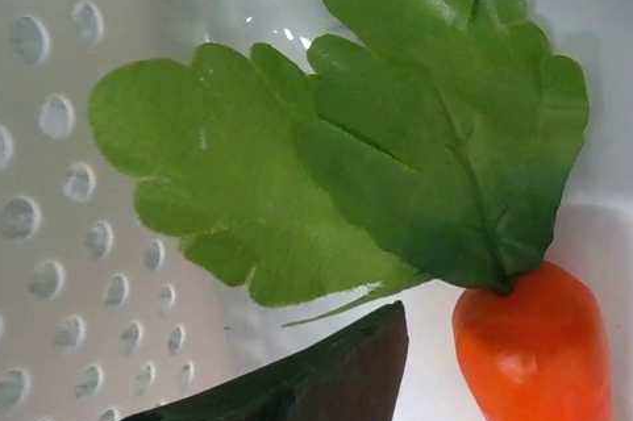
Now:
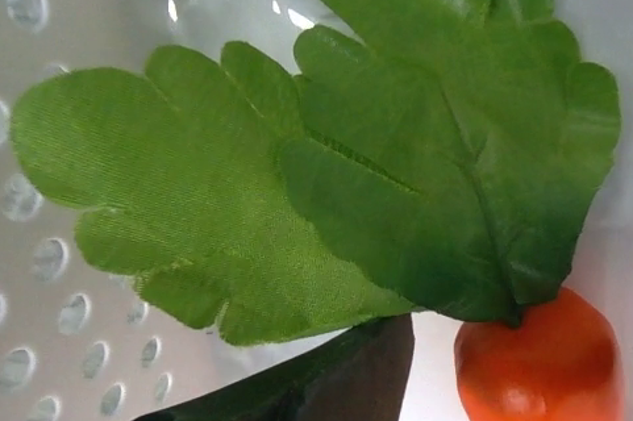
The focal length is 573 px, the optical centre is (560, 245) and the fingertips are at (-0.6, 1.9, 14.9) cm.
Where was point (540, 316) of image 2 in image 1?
[527, 284]
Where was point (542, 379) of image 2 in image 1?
[532, 343]
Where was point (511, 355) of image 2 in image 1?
[502, 320]
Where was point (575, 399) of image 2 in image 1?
[562, 357]
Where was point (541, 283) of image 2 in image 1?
[526, 254]
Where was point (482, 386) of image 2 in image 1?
[477, 347]
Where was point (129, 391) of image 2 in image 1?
[158, 371]
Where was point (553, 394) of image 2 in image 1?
[542, 357]
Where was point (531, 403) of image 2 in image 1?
[522, 365]
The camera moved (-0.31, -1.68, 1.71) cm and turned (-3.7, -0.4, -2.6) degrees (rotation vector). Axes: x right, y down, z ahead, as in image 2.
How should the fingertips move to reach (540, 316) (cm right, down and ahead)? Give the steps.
Same point in image 1: (527, 284)
Lens distortion: small
Corrected for the turn = (527, 284) rotated by (3.7, 0.4, 2.6) degrees = (530, 246)
Disparity in y = 246 - 316 = -70 px
Pixels from centre = 246 - 245 = 1 px
Depth = (focal length * move down - pixels from centre * move ahead) / disparity = (573 * (-1.68) - 1 * 1.71) / (-70) = (-962.64 - 1.71) / (-70) = -964.35 / (-70) = 13.8 cm
Right of the camera = (x - centre x) * depth / focal length = (540 - 560) * 13.8 / 573 = -0.5 cm
Down from the camera = (y - centre y) * depth / focal length = (316 - 245) * 13.8 / 573 = 1.7 cm
From the fingertips = (right, down, depth) - fingertips = (-0.5, 1.7, 13.8) - (-0.6, 1.9, 14.9) = (0.1, -0.2, -1.1) cm
Would the fingertips close on that exact spot? yes
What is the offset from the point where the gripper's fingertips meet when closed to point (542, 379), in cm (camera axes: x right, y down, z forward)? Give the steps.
Same point in image 1: (532, 343)
Lens distortion: small
Corrected for the turn = (532, 343) rotated by (3.7, 0.4, 2.6) degrees = (533, 304)
Disparity in y = 304 - 379 = -75 px
Pixels from centre = 304 - 245 = 59 px
Depth = (focal length * move down - pixels from centre * move ahead) / disparity = (573 * (-1.68) - 59 * 1.71) / (-75) = (-962.64 - 100.89) / (-75) = -1063.53 / (-75) = 14.2 cm
Right of the camera = (x - centre x) * depth / focal length = (542 - 560) * 14.2 / 573 = -0.4 cm
Down from the camera = (y - centre y) * depth / focal length = (379 - 245) * 14.2 / 573 = 3.3 cm
From the fingertips = (right, down, depth) - fingertips = (-0.4, 3.3, 14.2) - (-0.6, 1.9, 14.9) = (0.2, 1.4, -0.7) cm
Would the fingertips close on that exact spot? yes
